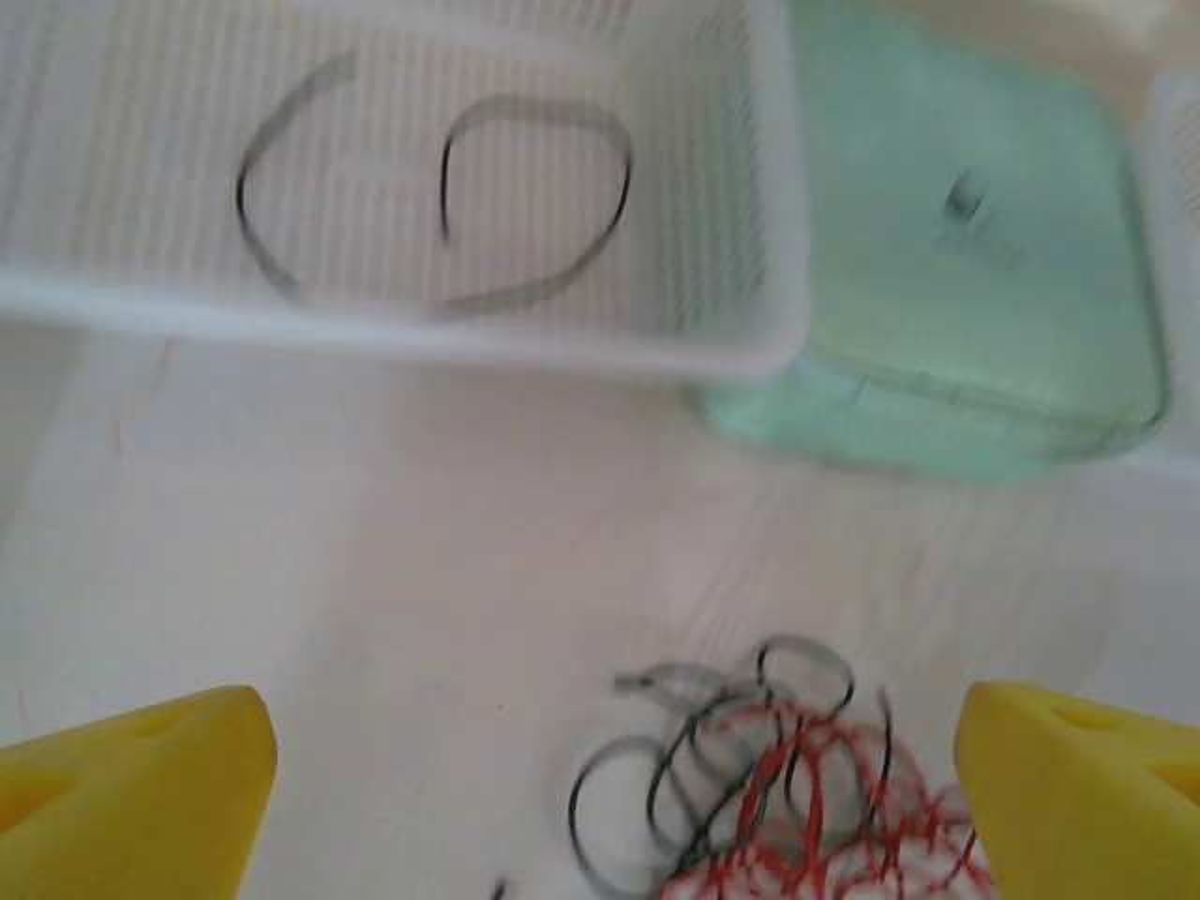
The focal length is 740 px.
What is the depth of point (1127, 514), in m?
0.486
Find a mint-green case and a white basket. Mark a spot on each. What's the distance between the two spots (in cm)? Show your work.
Mint-green case: pixel (985, 342), depth ~ 35.6 cm
White basket: pixel (135, 102), depth ~ 33.4 cm
Offset across the image ~ 41.4 cm
Depth offset = 35.6 - 33.4 = 2.2 cm
Distance = sqrt(offset across the image**2 + depth offset**2) = sqrt(41.4**2 + 2.2**2) = 41.5 cm
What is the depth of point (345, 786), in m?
0.301
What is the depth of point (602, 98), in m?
0.419
